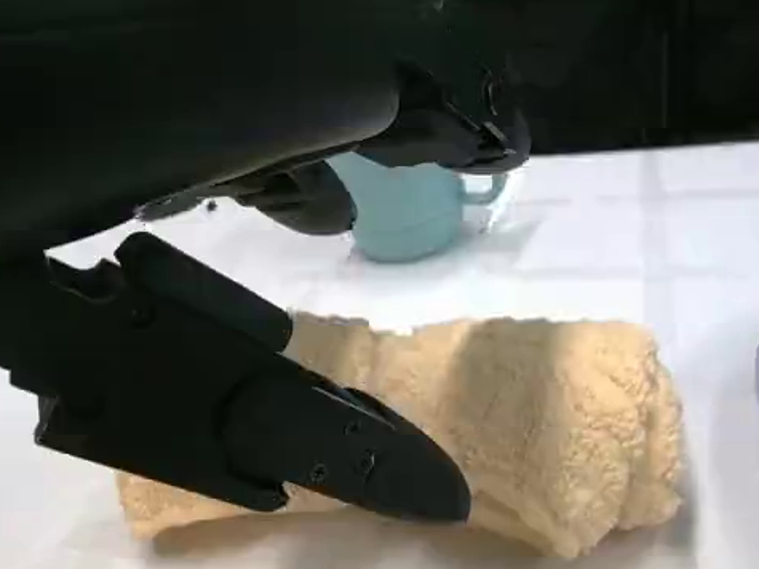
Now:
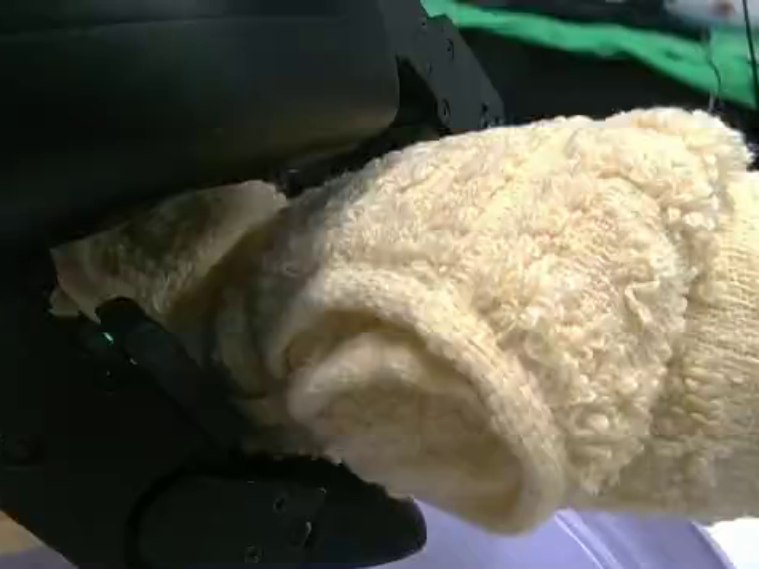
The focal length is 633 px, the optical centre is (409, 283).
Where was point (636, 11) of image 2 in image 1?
out of view
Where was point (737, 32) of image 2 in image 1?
out of view
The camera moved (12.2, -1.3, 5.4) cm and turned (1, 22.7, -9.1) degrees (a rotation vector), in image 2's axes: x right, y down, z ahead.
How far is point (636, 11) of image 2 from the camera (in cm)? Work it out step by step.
Same point in image 1: out of view, so can't triangulate
Estimated depth ≈ 103.7 cm
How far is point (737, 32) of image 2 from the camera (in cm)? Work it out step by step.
Same point in image 1: out of view, so can't triangulate
Estimated depth ≈ 106.3 cm
